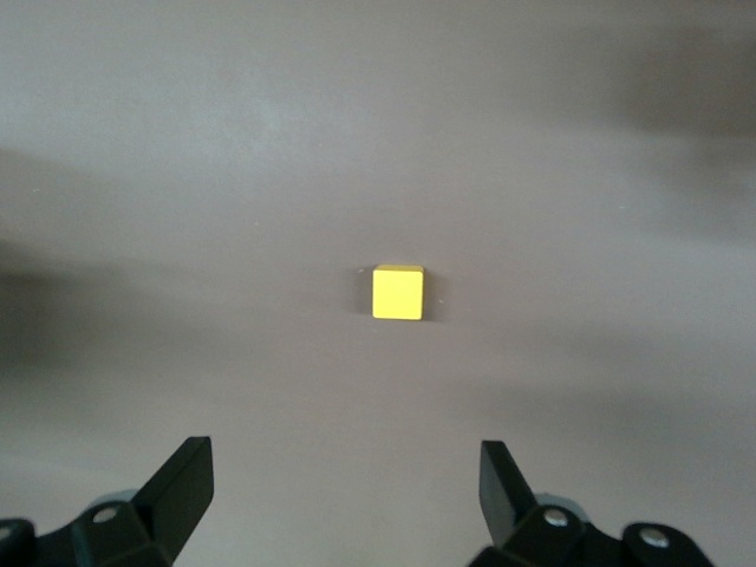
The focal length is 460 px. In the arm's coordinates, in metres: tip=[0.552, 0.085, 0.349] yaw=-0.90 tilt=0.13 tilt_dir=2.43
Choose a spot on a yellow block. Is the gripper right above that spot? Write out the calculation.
Yellow block: at (397, 284)
Where the gripper would land: (408, 298)
Error right in the image ≈ -0.012 m
Error up in the image ≈ 0.014 m
Image right, in the arm's axes = (cos(yaw), sin(yaw)) = (cos(-0.90), sin(-0.90)) = (0.622, -0.783)
Image up, in the arm's axes = (-sin(yaw), cos(yaw)) = (0.783, 0.622)
Move = error right × image right + error up × image up = -0.012 × (0.622, -0.783) + 0.014 × (0.783, 0.622) = (0.003, 0.018) m
New position = tip + move = (0.552, 0.085) + (0.003, 0.018) = (0.555, 0.103) m
Length of the move = √(0.003² + 0.018²) = 0.018 m
Lined up (within 0.02 m)? 0.018 < 0.02, so yes
